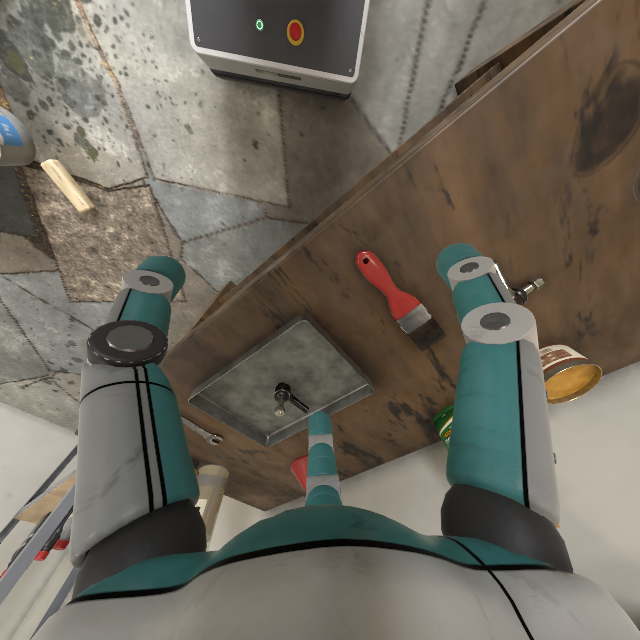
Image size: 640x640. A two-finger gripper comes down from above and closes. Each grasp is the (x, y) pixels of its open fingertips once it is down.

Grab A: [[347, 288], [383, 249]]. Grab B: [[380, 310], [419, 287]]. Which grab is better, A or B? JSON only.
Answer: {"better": "B", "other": "off_balance"}

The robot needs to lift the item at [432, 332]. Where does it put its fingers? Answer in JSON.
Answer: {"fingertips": [[383, 314], [418, 289]]}

